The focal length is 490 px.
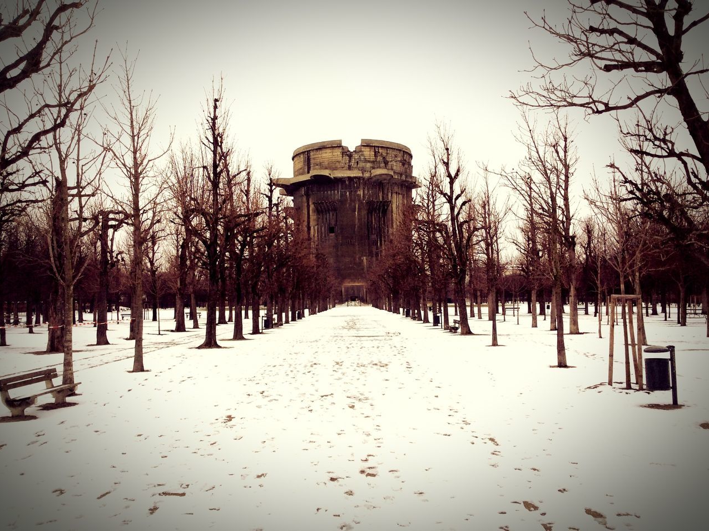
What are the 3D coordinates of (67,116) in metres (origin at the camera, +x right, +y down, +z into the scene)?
(-4.41, -2.29, 7.46)

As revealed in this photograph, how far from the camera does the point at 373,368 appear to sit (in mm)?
14890

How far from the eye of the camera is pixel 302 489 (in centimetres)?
552

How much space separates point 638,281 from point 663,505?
16045 millimetres

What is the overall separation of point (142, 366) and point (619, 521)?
1386cm

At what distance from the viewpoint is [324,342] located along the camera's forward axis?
2392cm

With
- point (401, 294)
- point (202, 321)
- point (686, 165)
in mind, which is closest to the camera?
point (686, 165)

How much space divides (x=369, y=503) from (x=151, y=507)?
2.28 metres

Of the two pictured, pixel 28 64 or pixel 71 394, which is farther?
pixel 71 394

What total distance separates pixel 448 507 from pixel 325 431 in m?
3.19

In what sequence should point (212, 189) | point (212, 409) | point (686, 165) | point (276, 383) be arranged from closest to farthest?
point (686, 165), point (212, 409), point (276, 383), point (212, 189)

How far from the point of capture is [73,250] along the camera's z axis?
37.1ft

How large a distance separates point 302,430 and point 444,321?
27018mm

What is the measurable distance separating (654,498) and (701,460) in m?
1.74

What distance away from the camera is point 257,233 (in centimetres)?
2988

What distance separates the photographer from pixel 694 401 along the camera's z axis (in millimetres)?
9527

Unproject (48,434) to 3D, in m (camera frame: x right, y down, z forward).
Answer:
(-5.08, 2.80, 8.07)

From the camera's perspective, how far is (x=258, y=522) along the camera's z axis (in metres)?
4.71

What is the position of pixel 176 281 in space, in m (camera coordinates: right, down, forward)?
(-13.03, 1.20, 35.63)

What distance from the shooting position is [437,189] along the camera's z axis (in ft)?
91.6

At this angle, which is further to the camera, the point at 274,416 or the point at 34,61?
the point at 274,416

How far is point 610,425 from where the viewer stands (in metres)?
7.96

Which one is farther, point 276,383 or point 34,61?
point 276,383
